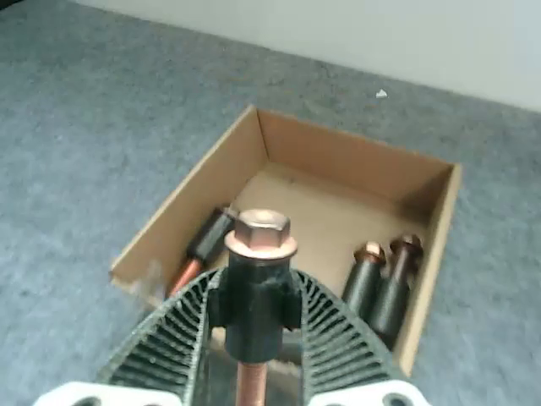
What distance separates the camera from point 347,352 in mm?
87

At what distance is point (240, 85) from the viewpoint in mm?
401

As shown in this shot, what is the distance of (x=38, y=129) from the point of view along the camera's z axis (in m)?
0.375

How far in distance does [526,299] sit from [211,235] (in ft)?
0.665

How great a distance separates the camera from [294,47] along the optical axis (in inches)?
16.99

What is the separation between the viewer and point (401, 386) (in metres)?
0.075

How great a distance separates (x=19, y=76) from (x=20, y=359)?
13.90 inches

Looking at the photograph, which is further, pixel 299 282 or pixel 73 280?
pixel 73 280

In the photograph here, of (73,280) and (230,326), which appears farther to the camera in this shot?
(73,280)

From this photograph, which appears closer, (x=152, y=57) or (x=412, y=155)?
(x=412, y=155)

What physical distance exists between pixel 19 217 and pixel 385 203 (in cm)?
28.7

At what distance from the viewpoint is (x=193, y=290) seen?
0.110 metres

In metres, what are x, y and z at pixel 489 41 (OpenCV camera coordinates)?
(0.180, -0.140, 0.328)

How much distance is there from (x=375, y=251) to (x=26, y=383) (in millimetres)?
222

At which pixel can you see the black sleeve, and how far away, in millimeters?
[254, 331], 114 millimeters

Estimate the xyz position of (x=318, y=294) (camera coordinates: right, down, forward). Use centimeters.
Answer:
(1.1, 2.6, 10.8)

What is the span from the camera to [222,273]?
0.119 metres

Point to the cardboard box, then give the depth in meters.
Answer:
[355,161], 0.281 meters

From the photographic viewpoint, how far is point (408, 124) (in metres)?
0.346
